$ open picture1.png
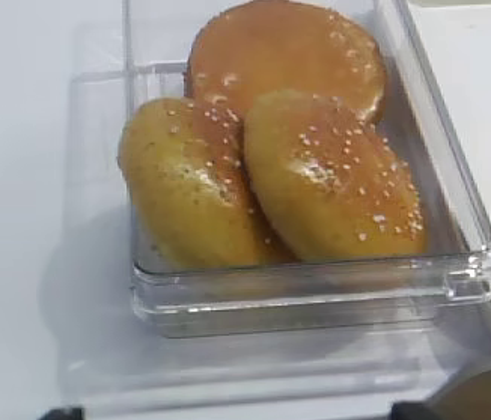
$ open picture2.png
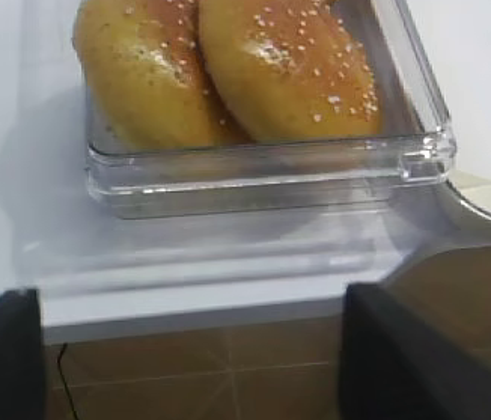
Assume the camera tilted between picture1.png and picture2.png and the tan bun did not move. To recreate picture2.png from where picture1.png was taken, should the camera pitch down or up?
Down

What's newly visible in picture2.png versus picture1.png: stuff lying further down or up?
Down

